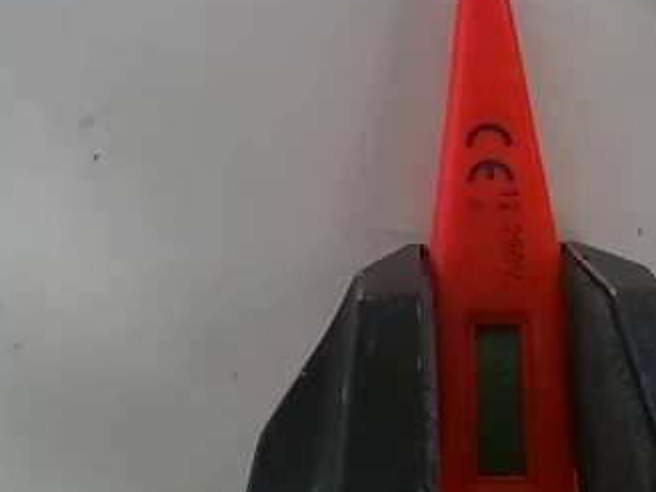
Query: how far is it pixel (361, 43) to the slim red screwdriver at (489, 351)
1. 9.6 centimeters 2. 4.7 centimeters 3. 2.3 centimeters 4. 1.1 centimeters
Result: 2.
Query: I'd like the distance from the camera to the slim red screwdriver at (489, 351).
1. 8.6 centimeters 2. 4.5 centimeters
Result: 1.
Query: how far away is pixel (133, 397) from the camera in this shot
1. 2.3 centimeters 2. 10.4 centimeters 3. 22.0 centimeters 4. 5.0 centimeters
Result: 2.
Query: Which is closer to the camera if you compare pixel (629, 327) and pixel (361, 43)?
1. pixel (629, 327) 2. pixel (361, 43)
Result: 1.
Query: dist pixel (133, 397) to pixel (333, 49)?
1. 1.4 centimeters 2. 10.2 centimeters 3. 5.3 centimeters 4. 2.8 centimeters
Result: 3.
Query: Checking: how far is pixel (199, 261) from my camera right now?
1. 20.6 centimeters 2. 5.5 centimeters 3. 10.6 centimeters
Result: 3.
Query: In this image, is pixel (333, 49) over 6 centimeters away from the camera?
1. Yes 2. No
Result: 1.
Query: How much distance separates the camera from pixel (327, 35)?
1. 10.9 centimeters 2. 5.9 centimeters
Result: 1.
